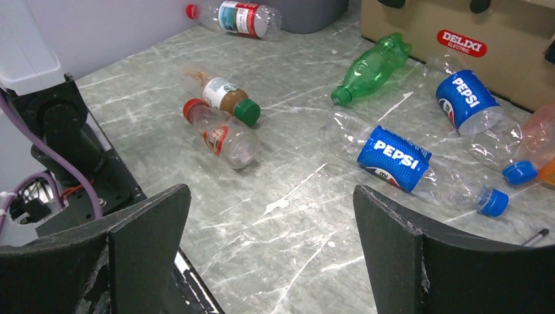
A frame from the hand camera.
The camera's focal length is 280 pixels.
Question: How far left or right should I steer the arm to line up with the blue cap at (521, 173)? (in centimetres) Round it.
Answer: Looks like 29 cm to the right.

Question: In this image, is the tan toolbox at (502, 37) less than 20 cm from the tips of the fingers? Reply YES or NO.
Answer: NO

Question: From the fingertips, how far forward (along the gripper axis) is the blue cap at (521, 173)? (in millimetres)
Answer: Something like 118 mm.

